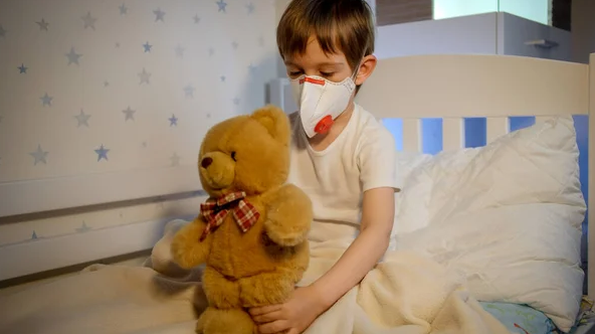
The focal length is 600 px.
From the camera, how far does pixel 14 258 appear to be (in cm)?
123

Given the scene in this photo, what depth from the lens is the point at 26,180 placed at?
126 cm

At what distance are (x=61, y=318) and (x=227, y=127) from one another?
1.50 ft

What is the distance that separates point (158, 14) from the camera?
5.06 feet

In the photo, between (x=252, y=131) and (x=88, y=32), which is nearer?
(x=252, y=131)

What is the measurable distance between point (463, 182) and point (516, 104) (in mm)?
244

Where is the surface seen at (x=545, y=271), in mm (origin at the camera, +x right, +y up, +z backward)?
(487, -204, -1180)

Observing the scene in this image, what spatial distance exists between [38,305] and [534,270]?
3.10ft

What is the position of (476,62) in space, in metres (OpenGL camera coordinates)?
(0.45, 0.26, -1.51)

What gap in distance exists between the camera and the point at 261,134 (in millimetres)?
895

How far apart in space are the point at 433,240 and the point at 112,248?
735 millimetres

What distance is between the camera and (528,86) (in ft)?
4.69

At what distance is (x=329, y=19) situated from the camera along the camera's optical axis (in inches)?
43.1

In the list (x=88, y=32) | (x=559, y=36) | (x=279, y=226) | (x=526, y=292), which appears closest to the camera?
(x=279, y=226)

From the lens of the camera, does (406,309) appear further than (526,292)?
No

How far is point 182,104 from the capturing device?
162 centimetres

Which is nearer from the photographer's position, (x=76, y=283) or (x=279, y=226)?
(x=279, y=226)

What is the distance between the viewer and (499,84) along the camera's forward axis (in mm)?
1476

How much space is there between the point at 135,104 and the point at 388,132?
668 mm

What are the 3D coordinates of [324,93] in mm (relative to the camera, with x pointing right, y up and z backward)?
(49, 135, -1101)

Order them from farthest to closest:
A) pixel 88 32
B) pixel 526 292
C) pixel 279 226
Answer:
pixel 88 32 > pixel 526 292 > pixel 279 226

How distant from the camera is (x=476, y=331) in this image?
2.95 feet

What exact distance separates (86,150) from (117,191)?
4.6 inches
